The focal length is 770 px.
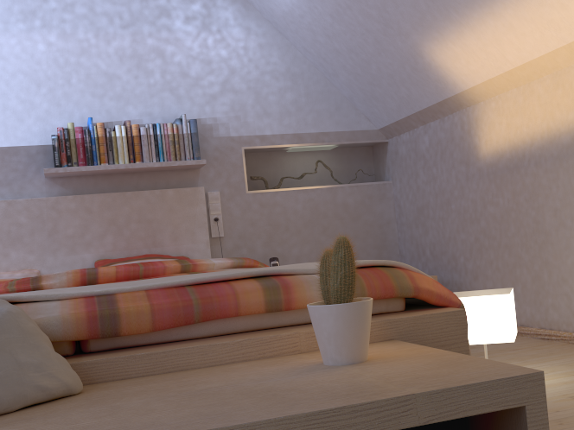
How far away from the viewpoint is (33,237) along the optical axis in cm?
449

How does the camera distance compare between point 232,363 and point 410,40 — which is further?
point 410,40

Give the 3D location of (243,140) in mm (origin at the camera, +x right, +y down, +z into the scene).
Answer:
(-277, -477, 4974)

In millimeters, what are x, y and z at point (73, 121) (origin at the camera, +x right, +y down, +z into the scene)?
(-1270, -555, 4698)

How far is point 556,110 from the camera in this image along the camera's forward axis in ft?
11.3

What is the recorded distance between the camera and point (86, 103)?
4724 millimetres

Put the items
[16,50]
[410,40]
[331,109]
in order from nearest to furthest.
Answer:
1. [410,40]
2. [16,50]
3. [331,109]

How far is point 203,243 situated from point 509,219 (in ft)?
6.16

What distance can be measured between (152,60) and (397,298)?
3.22 metres

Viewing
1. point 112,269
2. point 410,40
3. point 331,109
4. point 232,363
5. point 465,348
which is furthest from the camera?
point 331,109

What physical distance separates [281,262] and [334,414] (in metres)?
3.80

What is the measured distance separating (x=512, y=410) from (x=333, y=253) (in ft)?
1.64

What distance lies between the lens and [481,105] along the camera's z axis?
13.3 ft

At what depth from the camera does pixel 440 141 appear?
4.53 meters

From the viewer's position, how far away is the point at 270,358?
5.95 feet

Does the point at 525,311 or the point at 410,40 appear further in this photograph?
the point at 410,40

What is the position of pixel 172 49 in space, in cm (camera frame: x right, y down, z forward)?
(-71, -103, 489)

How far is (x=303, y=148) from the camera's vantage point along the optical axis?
5163 mm

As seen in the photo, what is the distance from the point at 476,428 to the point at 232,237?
3536 millimetres

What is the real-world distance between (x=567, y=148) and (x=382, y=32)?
130cm

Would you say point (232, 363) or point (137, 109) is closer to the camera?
point (232, 363)

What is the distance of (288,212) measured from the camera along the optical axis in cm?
502

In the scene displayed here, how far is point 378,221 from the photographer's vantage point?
519 cm
